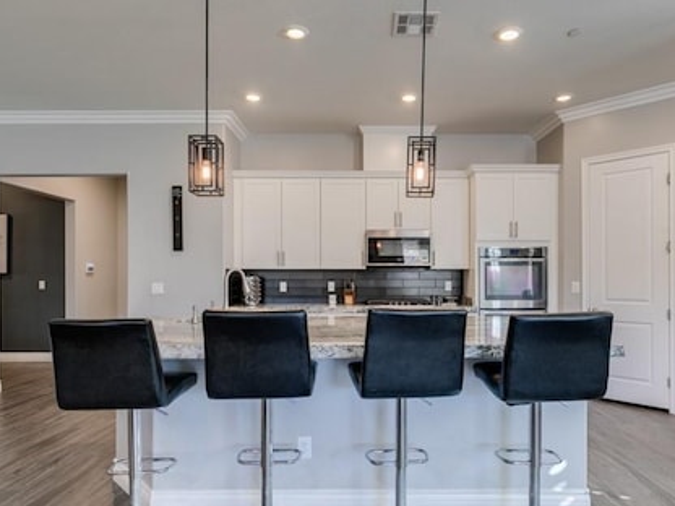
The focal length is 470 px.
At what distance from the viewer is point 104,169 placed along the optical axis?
16.0 ft

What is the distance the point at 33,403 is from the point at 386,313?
4.28 meters

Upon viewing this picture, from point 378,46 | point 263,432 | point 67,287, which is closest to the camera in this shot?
point 263,432

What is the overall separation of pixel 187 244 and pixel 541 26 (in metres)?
3.59

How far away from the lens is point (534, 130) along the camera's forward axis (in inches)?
206

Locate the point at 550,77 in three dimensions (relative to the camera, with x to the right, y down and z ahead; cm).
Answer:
(177, -145, 386)

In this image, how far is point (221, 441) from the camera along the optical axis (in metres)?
2.44

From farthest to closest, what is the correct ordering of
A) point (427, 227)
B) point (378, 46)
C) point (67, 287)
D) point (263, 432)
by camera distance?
point (67, 287) > point (427, 227) > point (378, 46) > point (263, 432)

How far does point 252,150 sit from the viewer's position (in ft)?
18.4

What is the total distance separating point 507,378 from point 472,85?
9.68 ft

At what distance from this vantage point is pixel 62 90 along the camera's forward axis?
169 inches

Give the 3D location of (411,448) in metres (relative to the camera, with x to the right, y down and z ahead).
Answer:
(0.36, 0.94, 2.23)

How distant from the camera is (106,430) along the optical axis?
3.74 metres

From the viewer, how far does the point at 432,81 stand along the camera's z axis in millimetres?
3990

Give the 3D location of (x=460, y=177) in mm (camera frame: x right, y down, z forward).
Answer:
(1336, -811, 5077)

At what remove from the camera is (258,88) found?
4.21 metres

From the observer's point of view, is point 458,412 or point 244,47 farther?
point 244,47

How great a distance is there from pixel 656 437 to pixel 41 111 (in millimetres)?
6108

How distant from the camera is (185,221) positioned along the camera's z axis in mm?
4813

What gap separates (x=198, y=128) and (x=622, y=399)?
4.79m

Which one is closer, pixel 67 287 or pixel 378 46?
pixel 378 46

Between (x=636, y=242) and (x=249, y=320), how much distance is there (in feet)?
12.4

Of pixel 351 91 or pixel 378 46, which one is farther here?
pixel 351 91
